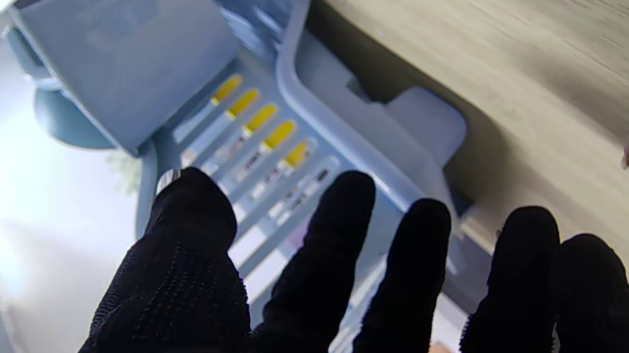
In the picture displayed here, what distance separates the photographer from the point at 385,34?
9.32 inches

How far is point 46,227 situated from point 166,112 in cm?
79.8

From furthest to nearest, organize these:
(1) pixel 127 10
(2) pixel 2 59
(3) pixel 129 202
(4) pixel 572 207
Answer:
(2) pixel 2 59, (3) pixel 129 202, (1) pixel 127 10, (4) pixel 572 207

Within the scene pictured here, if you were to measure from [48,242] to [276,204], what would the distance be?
845 millimetres

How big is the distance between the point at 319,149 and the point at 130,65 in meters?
0.123

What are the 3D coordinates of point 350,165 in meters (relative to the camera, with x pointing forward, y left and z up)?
(0.232, -0.021, 0.006)

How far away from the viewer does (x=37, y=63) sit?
0.370 m

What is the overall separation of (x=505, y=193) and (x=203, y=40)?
239 millimetres

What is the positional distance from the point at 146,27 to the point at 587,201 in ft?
0.894

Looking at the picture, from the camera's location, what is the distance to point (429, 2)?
0.565ft

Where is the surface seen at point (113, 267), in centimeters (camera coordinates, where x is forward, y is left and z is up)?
(83.5, 40.1, -18.5)

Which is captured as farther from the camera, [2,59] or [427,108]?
[2,59]

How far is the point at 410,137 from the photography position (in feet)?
0.768

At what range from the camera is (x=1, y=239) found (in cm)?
91.2

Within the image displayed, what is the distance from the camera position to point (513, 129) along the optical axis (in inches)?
7.92

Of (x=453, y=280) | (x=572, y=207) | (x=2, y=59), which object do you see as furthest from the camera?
(x=2, y=59)

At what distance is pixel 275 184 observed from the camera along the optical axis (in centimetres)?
24.6

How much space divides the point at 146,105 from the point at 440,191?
186mm

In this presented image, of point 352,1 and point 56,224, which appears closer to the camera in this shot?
point 352,1

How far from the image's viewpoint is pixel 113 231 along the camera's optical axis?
0.865 metres

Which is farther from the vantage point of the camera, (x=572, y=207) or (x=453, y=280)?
(x=453, y=280)

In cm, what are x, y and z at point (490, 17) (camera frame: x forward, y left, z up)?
(14.8, -6.6, 5.9)

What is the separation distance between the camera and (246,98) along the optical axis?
279mm
